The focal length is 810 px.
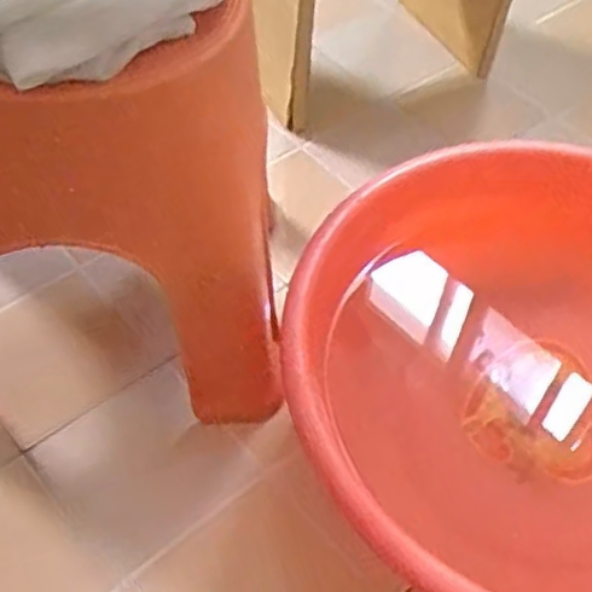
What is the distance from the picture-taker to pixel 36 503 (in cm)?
67.6

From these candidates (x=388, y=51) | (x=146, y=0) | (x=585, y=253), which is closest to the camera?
(x=146, y=0)

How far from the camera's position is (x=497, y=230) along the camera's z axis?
0.738 m

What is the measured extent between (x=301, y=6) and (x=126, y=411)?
1.554 feet

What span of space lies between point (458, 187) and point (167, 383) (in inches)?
12.53

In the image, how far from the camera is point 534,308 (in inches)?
29.60

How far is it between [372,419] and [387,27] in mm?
647

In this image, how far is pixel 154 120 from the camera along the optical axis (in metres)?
0.531

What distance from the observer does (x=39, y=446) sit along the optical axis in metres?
0.704

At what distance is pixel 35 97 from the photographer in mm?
478

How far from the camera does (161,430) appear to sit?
2.341 feet

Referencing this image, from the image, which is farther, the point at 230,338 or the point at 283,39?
the point at 283,39

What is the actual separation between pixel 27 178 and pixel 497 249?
1.368 feet

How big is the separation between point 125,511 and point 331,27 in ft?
2.371

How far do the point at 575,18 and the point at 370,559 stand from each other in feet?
2.866

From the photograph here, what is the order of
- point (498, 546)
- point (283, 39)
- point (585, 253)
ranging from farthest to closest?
1. point (283, 39)
2. point (585, 253)
3. point (498, 546)

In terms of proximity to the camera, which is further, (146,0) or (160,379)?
(160,379)

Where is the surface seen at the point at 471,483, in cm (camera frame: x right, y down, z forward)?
(14.8, 15.8, 67.4)

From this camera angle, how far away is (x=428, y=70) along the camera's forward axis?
1.152 meters

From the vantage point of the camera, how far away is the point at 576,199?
703 millimetres

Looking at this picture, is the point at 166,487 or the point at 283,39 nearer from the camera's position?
the point at 166,487

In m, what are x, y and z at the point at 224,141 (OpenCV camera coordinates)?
(-0.051, -0.109, 0.576)

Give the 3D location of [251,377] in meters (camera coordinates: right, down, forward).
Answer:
(-0.038, 0.072, 0.709)
